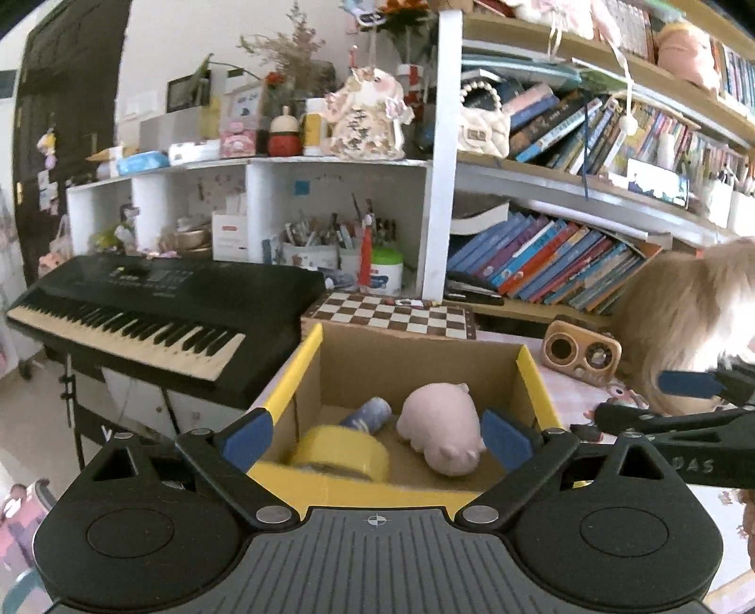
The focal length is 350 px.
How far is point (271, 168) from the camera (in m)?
0.767
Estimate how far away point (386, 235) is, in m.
0.849
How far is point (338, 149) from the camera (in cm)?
57.6
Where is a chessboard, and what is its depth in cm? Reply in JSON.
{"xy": [378, 312], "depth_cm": 60.9}
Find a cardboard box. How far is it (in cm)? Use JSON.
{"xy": [229, 229], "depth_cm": 79.5}
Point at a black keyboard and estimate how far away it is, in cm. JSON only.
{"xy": [211, 331], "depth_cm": 56.3}
